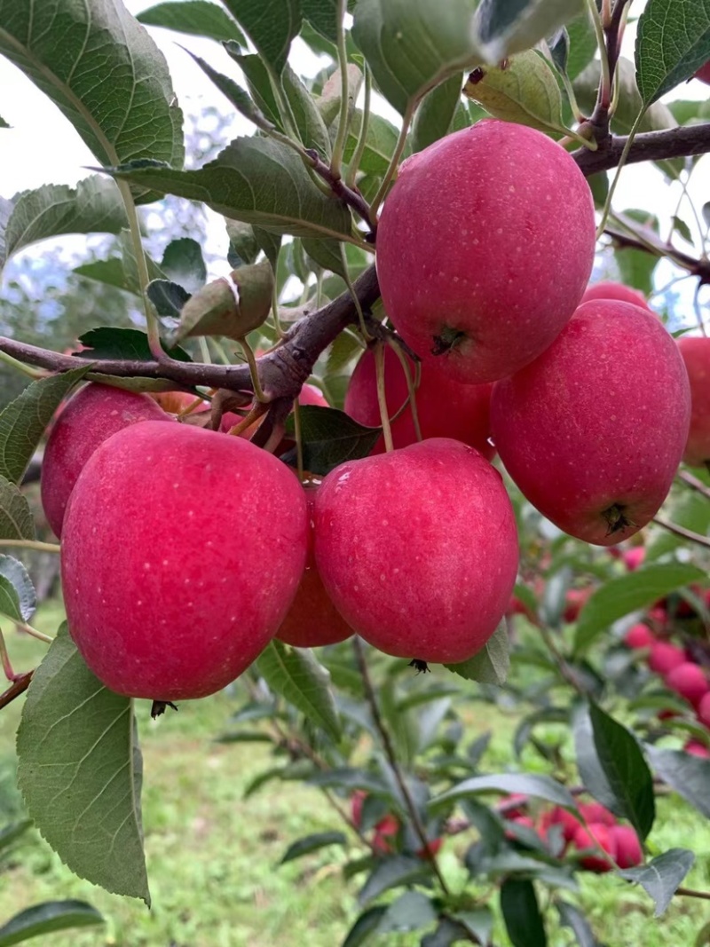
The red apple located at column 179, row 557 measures 5.5 cm across.
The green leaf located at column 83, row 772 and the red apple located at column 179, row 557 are 6.5 cm apart.
